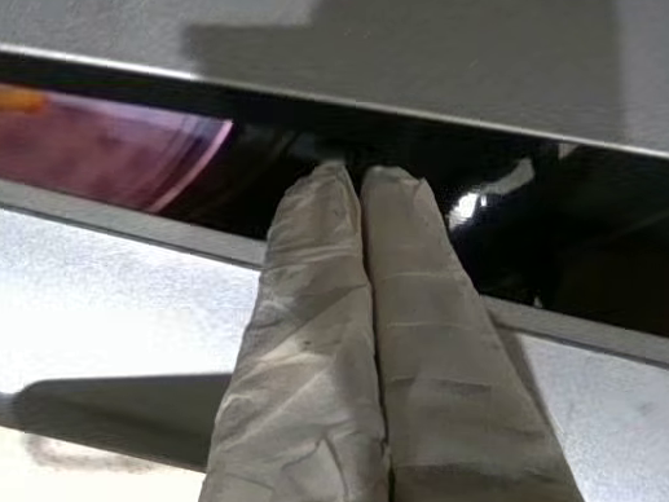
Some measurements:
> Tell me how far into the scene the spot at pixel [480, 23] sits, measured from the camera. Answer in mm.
152 millimeters
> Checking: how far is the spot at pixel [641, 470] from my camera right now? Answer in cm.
13.9 centimeters
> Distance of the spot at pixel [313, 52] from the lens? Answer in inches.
5.7 inches
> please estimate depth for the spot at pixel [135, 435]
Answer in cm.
13.3 centimeters
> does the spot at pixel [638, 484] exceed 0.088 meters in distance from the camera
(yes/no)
yes
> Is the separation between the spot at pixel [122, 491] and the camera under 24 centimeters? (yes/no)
no
